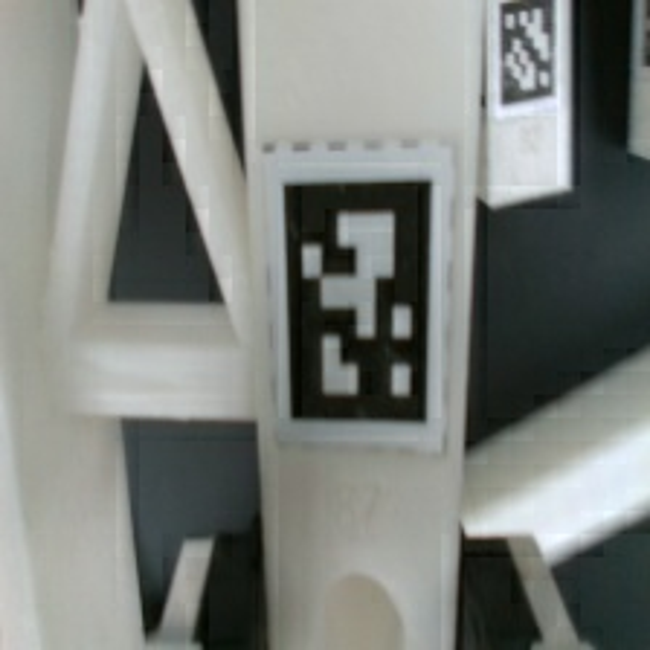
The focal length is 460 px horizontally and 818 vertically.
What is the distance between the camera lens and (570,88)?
0.197m

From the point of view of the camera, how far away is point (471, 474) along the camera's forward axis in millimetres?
210

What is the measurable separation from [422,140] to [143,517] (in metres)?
0.240

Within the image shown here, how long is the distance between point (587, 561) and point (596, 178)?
4.31 inches

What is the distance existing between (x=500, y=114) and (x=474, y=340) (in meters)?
0.068

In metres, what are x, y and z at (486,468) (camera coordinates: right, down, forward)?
(0.071, 0.038, 0.209)

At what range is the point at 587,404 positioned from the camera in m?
0.204

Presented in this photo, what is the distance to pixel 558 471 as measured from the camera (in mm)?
200

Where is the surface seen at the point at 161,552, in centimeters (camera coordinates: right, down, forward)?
(-9.5, 7.4, 26.0)

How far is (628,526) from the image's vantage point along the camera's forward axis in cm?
22.9

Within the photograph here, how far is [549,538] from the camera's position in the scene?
20.1 centimetres

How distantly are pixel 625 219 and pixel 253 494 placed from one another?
0.641ft

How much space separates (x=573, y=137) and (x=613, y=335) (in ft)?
0.188

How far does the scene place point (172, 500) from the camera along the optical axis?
254 mm

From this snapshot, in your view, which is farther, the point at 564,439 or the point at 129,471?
the point at 129,471

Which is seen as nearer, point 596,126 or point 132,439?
point 596,126

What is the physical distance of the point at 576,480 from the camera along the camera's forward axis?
198mm

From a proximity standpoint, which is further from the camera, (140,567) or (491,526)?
(140,567)

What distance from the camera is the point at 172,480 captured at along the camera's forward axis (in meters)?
0.252

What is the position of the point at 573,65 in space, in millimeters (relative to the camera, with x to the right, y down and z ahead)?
(104, -61, 196)

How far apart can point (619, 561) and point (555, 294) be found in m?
0.088
